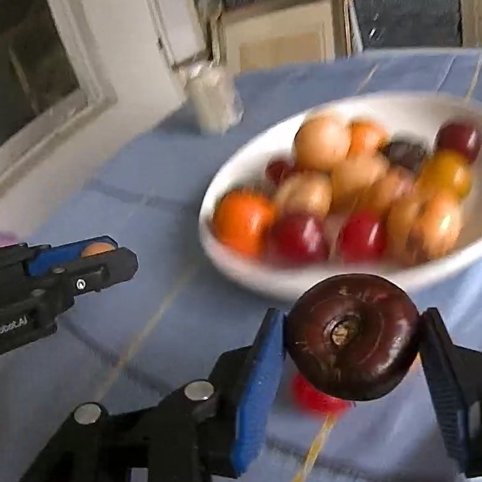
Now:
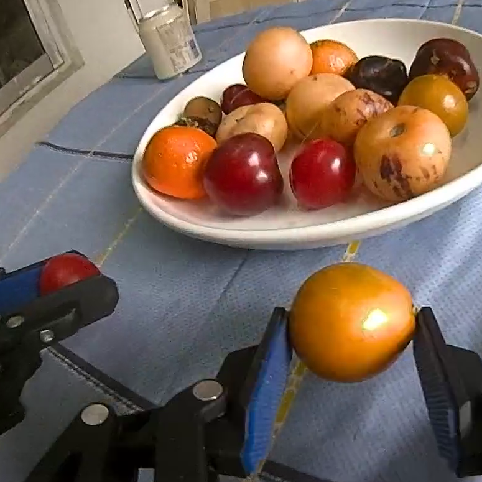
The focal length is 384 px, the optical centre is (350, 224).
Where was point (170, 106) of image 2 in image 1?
[226, 168]
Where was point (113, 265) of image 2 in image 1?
[180, 305]
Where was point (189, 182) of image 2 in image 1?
[254, 244]
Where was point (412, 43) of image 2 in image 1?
[432, 120]
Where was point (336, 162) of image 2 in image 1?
[373, 233]
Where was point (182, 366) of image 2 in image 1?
hidden
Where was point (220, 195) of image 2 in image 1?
[280, 255]
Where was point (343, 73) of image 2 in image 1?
[376, 150]
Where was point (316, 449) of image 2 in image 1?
[355, 446]
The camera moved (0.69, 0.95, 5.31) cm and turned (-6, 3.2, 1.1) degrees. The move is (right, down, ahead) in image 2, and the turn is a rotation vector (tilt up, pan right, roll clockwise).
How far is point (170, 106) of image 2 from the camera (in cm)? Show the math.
Same point in image 1: (226, 168)
Lens distortion: too large to triangulate
Depth ≈ 25.8 cm
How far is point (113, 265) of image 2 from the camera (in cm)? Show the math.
Same point in image 1: (180, 305)
Lens distortion: too large to triangulate
Depth ≈ 20.1 cm
